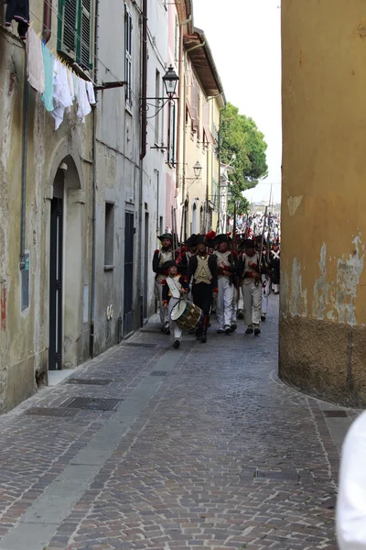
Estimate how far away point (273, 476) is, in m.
6.41
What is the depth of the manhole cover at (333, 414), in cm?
882.8
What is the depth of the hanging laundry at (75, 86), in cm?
1032.0
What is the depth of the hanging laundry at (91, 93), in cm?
1086.7
